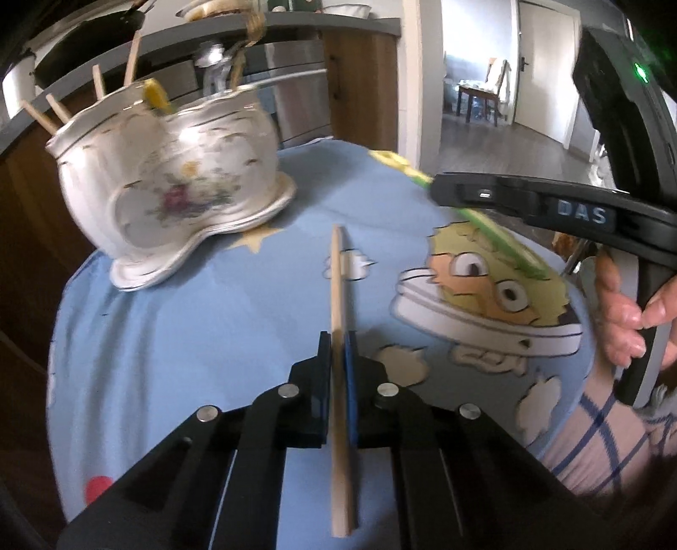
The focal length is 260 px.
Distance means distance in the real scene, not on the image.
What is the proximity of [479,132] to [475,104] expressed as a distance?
62.5 centimetres

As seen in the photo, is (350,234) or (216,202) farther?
(350,234)

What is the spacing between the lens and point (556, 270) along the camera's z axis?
15.7cm

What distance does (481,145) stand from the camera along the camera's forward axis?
1.78 m

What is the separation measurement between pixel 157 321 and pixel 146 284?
0.103ft

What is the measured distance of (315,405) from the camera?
7.5 centimetres

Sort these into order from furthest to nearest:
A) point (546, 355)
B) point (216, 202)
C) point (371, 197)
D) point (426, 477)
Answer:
1. point (371, 197)
2. point (216, 202)
3. point (546, 355)
4. point (426, 477)

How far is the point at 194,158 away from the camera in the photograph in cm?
14.2

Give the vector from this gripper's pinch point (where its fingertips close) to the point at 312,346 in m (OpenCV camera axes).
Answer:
(-0.012, 0.003, 0.009)

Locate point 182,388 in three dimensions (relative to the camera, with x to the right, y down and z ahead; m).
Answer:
(-0.089, 0.065, 0.123)

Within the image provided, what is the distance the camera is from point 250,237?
0.21 metres

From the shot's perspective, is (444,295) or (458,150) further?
(458,150)

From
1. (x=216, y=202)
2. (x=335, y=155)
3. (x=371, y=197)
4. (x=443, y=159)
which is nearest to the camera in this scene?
(x=216, y=202)

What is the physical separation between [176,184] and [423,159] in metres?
1.21

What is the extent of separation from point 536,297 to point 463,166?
1686mm

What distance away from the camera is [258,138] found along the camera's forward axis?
0.525 feet

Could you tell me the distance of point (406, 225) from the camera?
0.20m

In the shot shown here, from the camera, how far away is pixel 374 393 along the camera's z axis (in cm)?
7.9

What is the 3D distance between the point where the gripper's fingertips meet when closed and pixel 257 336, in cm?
4.8

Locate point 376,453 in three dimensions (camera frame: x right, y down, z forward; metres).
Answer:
(0.019, 0.080, 0.098)

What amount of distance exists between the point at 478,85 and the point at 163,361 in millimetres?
3553

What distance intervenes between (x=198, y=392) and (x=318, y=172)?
0.24m

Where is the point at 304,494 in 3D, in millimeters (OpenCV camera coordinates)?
(-14, 97, 86)

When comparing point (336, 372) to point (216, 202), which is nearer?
point (336, 372)

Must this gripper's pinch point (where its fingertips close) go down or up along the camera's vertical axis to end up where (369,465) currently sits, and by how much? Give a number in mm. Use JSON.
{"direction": "down", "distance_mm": 49}

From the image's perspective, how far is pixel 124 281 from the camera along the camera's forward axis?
162mm

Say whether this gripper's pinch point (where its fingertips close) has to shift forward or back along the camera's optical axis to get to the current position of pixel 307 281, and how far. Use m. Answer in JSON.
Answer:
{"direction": "forward", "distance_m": 0.042}
